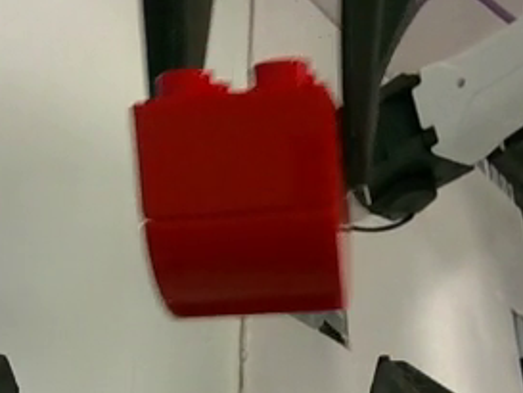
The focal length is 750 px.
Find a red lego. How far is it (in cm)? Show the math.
Pixel: (242, 186)
Opposite edges: (235, 91), (250, 313)
Apparent span = sqrt((250 - 235)**2 + (313 - 91)**2) = 223 px
Physical span ~ 3.8 cm
Distance = focal length * physical span / apparent span = 750 * 3.8 / 223 = 12.8 cm
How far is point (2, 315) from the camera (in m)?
0.407
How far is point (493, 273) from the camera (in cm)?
98.0
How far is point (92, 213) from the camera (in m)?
0.481
